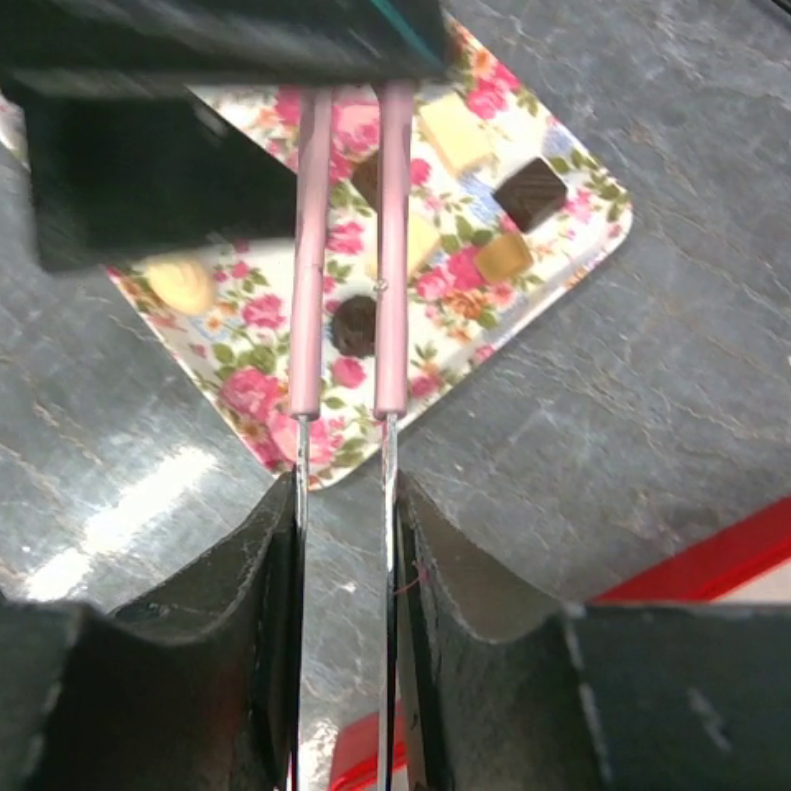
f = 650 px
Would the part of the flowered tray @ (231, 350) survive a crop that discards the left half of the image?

no

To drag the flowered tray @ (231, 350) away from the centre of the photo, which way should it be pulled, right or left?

left

